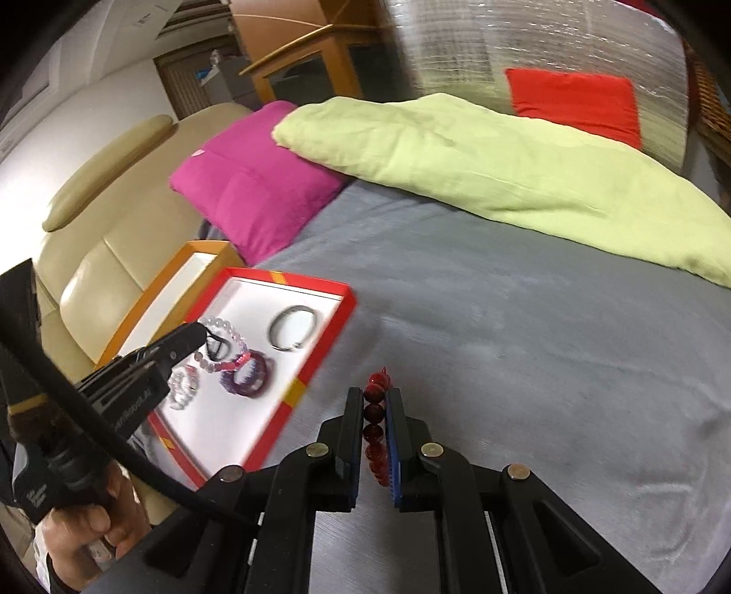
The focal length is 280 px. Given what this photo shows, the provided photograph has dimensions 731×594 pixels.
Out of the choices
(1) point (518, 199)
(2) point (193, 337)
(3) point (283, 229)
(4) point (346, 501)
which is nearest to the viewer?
(4) point (346, 501)

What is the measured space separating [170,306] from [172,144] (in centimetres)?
55.5

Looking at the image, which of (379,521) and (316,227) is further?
(316,227)

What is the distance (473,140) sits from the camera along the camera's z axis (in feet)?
1.119

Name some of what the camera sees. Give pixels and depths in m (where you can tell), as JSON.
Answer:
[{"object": "red box", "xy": [340, 315], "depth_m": 0.295}, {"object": "white bead bracelet", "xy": [182, 386]}, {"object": "dark red beaded bracelet", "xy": [375, 425]}, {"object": "purple bead bracelet", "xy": [249, 374]}, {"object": "silver bangle", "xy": [292, 327]}, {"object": "lime green blanket", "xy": [480, 160], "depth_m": 0.320}]

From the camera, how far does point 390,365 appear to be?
0.876ft

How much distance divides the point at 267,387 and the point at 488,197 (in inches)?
14.67

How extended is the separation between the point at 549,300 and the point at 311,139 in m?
0.428

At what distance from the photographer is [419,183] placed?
14.83 inches

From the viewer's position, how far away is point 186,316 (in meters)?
0.382

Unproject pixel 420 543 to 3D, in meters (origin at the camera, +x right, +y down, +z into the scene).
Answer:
(0.037, 0.166, 0.160)

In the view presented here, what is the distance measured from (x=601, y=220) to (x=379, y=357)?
1.180 ft

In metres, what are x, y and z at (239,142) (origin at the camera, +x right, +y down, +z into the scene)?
(-0.281, -0.384, 0.464)

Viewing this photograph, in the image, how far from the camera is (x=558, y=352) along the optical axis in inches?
8.76

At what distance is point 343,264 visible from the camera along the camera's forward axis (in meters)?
0.381

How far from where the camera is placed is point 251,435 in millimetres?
252

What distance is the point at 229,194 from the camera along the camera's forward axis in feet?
1.443

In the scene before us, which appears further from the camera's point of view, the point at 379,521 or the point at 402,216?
the point at 402,216
